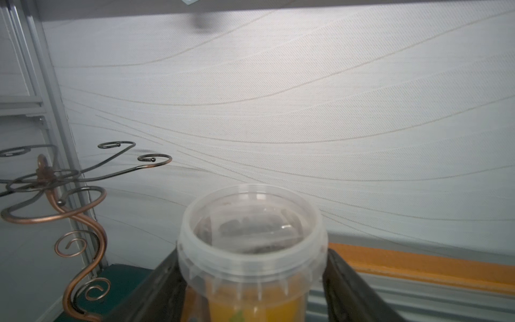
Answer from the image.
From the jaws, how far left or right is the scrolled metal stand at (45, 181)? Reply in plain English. Lining my fingers up with the scrolled metal stand at (45, 181) takes a sideways move of 0.229 meters to the left.
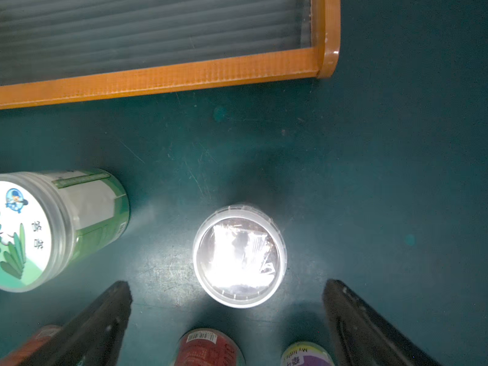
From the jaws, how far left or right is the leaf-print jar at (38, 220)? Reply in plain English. Lining my fingers up with the leaf-print jar at (38, 220) takes a sideways move of 0.135 meters to the left.
